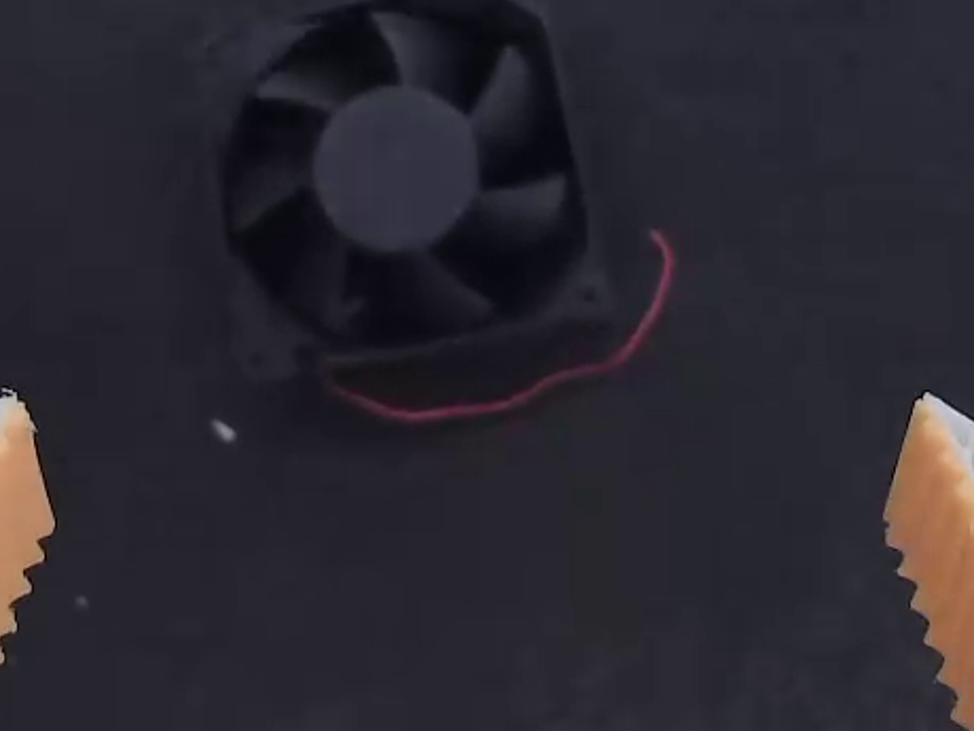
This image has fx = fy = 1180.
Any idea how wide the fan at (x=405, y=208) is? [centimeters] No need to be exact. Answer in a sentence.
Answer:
The physical width of the fan at (x=405, y=208) comes out to 9 cm.
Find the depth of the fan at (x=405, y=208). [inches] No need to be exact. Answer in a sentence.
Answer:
In this image, the depth of the fan at (x=405, y=208) is roughly 12 in.
